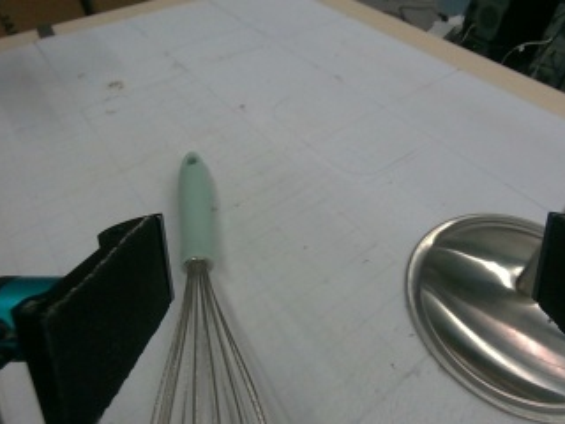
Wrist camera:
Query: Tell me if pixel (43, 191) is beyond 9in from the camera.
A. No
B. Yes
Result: B. Yes
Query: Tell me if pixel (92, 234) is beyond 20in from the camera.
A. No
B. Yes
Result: A. No
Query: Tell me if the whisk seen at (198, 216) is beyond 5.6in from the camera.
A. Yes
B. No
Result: A. Yes
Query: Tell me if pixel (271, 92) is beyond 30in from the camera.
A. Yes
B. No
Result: B. No
